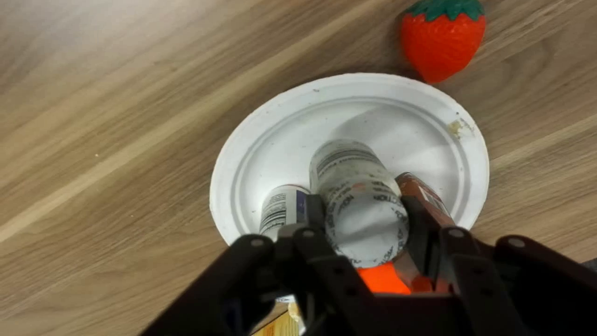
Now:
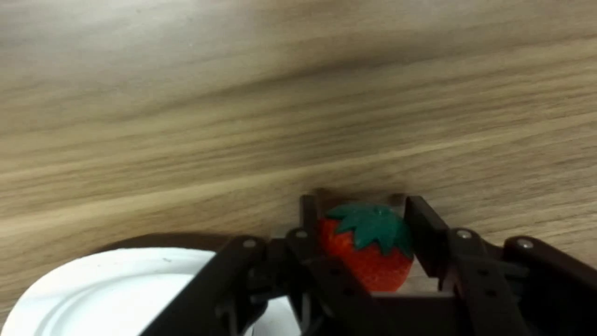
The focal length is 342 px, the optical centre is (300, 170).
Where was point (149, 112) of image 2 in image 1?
out of view
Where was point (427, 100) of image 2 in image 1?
out of view
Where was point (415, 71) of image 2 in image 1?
out of view
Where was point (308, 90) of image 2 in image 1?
out of view
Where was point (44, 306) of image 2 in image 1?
[235, 161]
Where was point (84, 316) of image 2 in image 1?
[257, 171]
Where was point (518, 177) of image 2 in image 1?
out of view
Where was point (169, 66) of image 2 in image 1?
out of view
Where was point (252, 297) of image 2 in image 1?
on the gripper
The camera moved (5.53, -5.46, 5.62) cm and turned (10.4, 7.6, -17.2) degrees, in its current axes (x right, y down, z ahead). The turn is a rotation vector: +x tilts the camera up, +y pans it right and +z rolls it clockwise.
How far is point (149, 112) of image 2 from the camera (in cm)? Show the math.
Match in image 1: out of view, so can't triangulate
Estimated depth ≈ 16.4 cm
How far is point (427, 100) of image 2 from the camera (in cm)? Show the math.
Match in image 1: out of view, so can't triangulate
Estimated depth ≈ 16.0 cm
